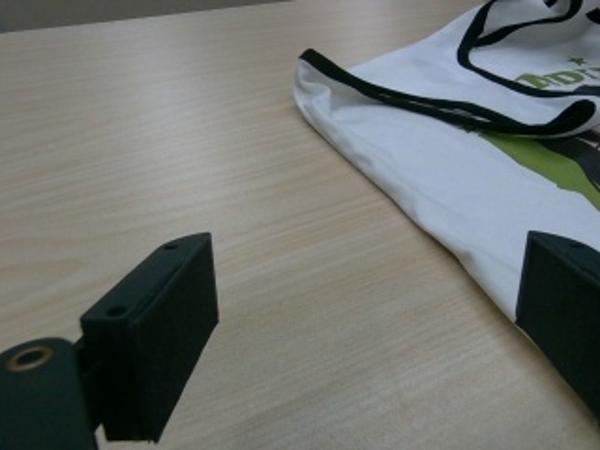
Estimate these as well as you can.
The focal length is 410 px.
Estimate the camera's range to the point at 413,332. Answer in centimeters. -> 14.1
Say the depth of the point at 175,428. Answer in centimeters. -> 12.3
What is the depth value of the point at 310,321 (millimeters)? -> 147
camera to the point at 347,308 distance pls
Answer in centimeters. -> 15.0
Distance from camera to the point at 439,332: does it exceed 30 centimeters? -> nope
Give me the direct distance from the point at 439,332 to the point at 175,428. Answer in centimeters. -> 9.1
